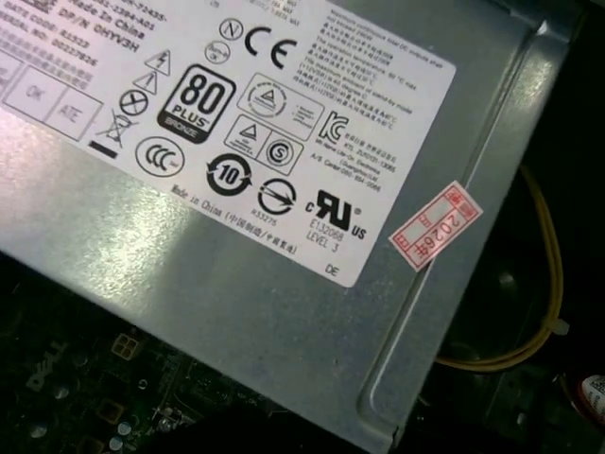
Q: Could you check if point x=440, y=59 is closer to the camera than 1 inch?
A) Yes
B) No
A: B
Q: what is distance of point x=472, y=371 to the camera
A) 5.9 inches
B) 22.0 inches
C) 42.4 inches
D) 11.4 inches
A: A
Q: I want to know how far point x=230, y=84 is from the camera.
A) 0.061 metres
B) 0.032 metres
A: A
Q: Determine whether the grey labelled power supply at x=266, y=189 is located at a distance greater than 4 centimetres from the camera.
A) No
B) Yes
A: B
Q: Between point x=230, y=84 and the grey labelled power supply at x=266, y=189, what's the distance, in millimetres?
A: 19 millimetres
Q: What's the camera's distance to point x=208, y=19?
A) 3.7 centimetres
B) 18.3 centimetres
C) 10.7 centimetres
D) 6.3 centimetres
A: D
